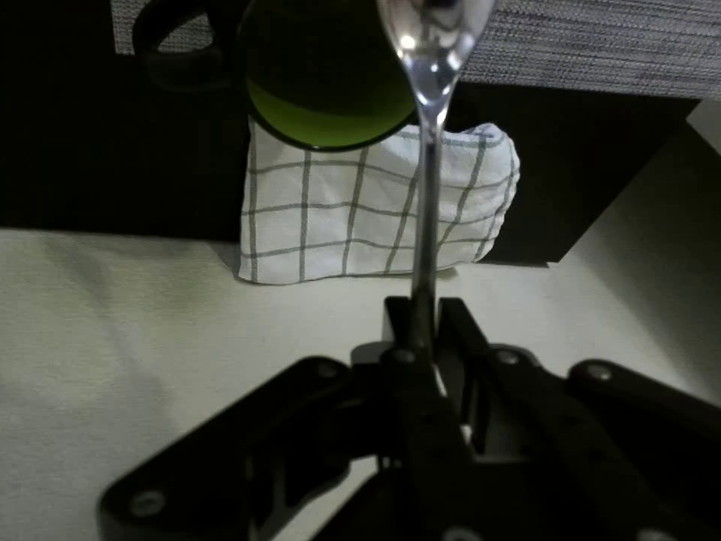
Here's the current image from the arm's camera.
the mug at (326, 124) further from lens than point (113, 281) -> No.
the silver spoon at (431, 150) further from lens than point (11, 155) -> No.
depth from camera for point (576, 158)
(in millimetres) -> 446 millimetres.
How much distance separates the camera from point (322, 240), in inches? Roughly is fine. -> 17 inches.
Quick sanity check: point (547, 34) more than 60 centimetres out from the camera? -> No.
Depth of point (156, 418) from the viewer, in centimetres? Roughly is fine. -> 33 centimetres.
